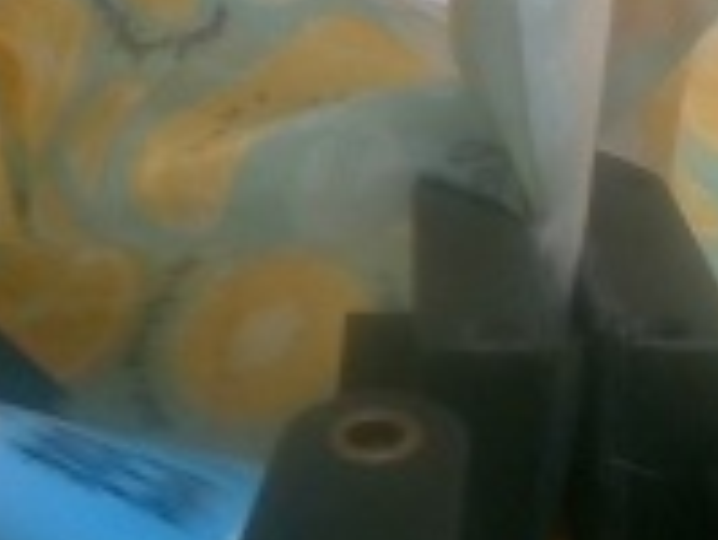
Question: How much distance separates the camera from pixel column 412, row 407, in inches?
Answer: I'd estimate 3.0 in.

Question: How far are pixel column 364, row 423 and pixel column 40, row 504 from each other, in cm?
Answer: Roughly 10.6 cm in a straight line.

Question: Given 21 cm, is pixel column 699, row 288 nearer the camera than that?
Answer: yes

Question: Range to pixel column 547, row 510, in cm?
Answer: It's roughly 8.2 cm from the lens.

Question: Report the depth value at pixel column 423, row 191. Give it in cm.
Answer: Approximately 10.8 cm.

